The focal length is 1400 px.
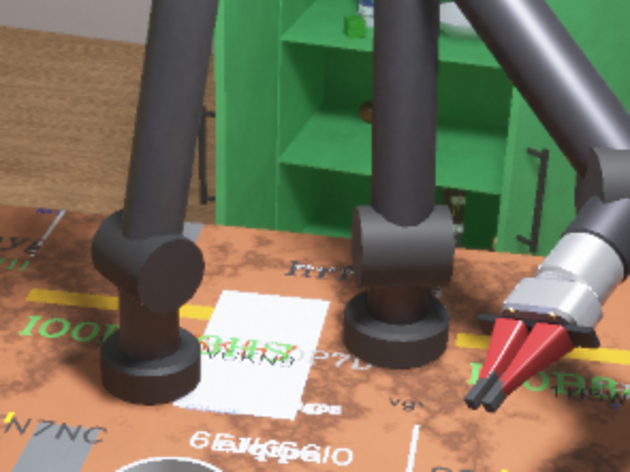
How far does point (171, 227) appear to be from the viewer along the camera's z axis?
109.3 centimetres

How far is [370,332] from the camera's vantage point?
1190 millimetres

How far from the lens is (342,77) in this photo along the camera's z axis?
249.4 cm

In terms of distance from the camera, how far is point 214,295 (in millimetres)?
1305

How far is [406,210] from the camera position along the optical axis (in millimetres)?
1160

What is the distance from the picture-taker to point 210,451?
42.71 inches

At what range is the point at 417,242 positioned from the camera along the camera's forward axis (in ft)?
3.807
